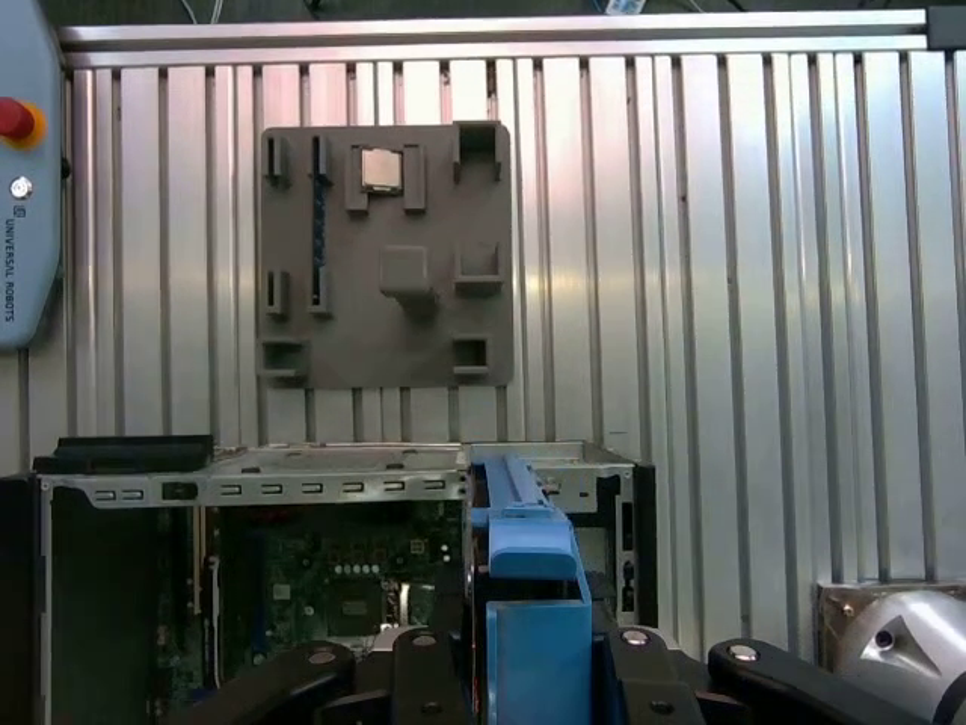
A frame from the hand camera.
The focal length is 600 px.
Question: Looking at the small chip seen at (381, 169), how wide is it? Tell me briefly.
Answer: 3.2 centimetres, roughly.

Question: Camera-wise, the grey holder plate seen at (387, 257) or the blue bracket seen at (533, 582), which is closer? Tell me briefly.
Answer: The blue bracket is the nearer one.

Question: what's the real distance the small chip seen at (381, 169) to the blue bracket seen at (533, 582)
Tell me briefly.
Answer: 42.8 centimetres

